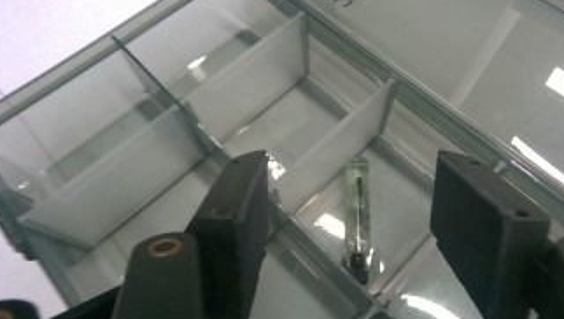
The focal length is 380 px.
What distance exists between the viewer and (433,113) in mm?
135

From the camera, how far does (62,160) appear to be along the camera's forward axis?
183 mm

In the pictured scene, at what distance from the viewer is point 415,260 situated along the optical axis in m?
0.148

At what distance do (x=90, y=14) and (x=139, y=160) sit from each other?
12.7cm

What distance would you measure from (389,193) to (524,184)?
0.054 metres

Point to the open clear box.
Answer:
[77, 118]

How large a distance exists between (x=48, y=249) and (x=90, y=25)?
143 millimetres

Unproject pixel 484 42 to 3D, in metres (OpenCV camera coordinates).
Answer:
(0.107, -0.062, 0.192)

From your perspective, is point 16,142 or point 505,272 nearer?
point 505,272

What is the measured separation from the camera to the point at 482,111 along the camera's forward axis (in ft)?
0.572

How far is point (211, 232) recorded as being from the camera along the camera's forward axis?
0.072 meters

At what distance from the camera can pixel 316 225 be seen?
15.8 cm

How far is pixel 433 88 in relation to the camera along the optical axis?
181mm

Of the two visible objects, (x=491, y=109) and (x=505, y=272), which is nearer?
(x=505, y=272)

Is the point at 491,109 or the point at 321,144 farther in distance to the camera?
the point at 491,109

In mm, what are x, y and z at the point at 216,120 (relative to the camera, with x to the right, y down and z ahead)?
(-27, -17, 165)

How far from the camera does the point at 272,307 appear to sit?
5.76 inches

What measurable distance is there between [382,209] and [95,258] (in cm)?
12.0
